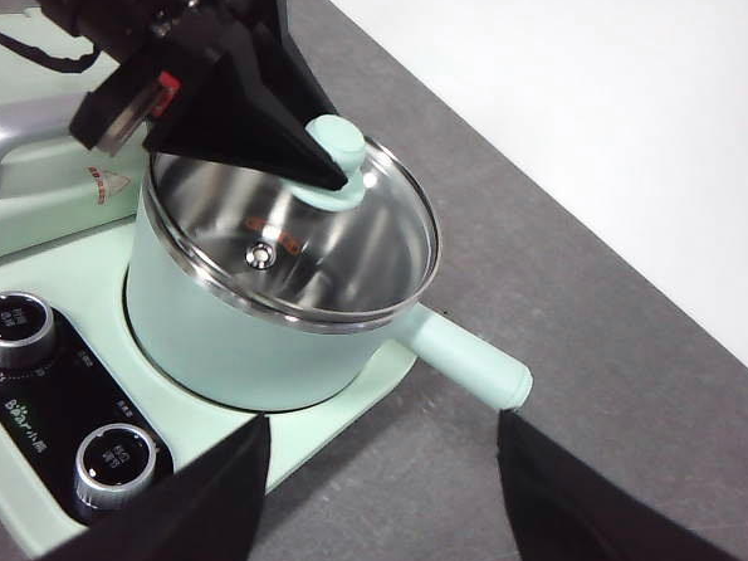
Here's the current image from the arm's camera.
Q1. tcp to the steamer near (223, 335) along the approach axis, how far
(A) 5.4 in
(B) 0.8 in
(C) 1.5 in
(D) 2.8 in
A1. (A) 5.4 in

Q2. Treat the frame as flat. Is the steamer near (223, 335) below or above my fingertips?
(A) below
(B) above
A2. (B) above

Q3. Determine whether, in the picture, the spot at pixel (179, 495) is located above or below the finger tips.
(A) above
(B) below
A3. (B) below

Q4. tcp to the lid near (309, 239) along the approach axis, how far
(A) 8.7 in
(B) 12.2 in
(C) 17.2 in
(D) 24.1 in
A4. (A) 8.7 in

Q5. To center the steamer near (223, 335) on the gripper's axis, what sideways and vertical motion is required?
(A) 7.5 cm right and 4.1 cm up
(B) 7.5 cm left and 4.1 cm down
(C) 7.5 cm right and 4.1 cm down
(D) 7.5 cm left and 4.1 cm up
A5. (B) 7.5 cm left and 4.1 cm down

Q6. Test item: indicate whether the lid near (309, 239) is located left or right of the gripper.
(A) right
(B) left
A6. (B) left

